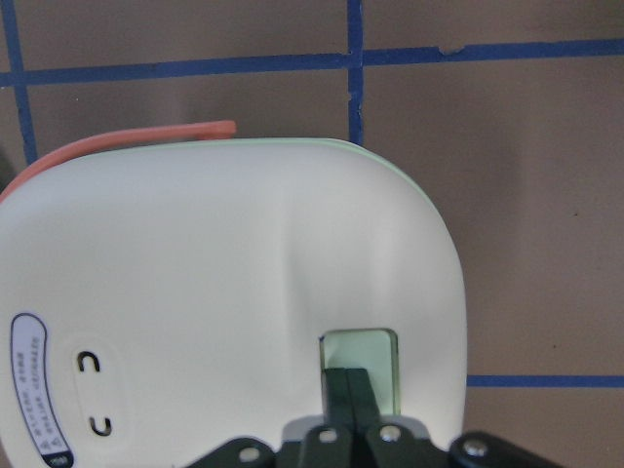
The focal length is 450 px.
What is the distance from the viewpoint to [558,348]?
335mm

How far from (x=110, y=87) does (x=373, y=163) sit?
0.24 meters

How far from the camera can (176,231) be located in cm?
15.6

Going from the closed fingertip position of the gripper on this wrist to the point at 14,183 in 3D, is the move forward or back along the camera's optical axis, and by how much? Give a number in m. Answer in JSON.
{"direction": "forward", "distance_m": 0.019}

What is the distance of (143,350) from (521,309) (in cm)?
27.0

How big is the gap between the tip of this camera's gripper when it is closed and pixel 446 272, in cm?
5.7

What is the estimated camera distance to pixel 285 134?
315mm

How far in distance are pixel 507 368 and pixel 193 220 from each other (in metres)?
0.28

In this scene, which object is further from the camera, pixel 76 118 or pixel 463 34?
pixel 76 118

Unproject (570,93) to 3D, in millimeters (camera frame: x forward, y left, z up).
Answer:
(293, -165, 90)

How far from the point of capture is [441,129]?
1.001 ft

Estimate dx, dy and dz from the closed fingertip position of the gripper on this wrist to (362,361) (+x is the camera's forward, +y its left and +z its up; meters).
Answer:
(-0.004, -0.004, 0.015)

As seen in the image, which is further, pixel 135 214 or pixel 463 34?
pixel 463 34

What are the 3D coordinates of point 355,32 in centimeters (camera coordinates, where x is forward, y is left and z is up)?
(29.6, -2.5, 13.0)

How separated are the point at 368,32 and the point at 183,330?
0.23 m

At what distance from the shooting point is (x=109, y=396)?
6.61 inches

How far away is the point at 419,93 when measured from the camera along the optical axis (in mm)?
301

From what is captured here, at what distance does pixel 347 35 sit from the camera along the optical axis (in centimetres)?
29.7

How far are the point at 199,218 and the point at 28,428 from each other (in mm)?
106

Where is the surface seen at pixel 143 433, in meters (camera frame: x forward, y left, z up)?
(0.170, 0.066, -0.076)

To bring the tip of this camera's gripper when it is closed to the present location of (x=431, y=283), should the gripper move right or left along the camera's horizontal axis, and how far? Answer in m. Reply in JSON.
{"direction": "right", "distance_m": 0.029}

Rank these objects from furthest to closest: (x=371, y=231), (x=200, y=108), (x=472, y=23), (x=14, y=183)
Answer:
(x=200, y=108) > (x=472, y=23) > (x=14, y=183) > (x=371, y=231)

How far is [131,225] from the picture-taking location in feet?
0.52

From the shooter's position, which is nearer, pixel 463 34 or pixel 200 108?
pixel 463 34

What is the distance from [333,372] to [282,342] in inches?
0.82

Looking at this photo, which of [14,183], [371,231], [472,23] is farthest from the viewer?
[472,23]

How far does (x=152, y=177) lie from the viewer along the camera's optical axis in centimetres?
16.0
